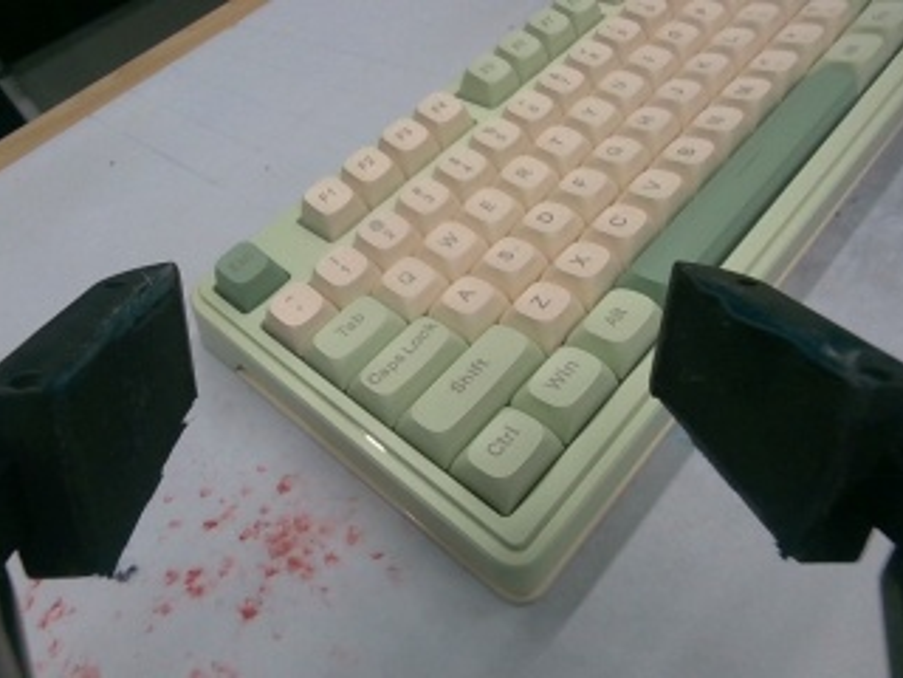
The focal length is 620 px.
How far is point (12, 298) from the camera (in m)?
0.280
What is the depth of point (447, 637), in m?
0.147
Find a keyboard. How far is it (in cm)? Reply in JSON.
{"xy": [658, 134], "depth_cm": 20.1}
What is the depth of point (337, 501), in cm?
17.7
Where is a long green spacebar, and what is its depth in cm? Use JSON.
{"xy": [706, 233], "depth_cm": 17.2}
